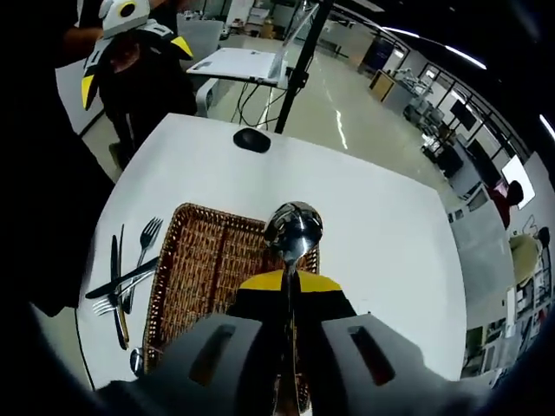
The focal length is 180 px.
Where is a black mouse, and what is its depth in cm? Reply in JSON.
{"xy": [251, 139], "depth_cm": 45.3}
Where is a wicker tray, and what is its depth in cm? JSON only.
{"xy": [216, 215], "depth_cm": 29.6}
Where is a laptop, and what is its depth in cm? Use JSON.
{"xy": [238, 61], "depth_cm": 47.2}
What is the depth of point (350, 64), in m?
4.974
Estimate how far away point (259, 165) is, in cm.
44.3
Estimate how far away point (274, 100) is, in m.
2.327
